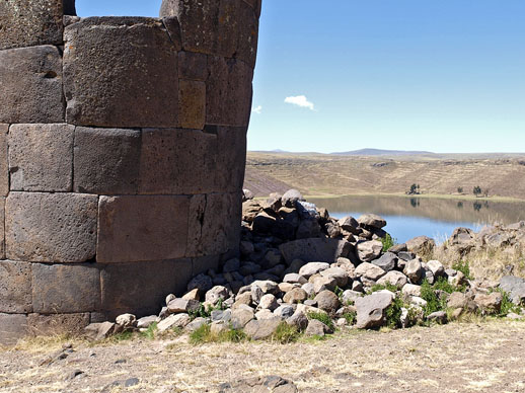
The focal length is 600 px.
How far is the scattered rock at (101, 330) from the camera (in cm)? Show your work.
Endpoints: (83, 333), (115, 329)
Physical size ≈ 36.2 cm
Size in the image = √((115 - 83)² + (333 - 329)²) = 32 px
Depth = focal length · physical size / size in the image = 600 · 36.2 / 32 = 678.8 cm
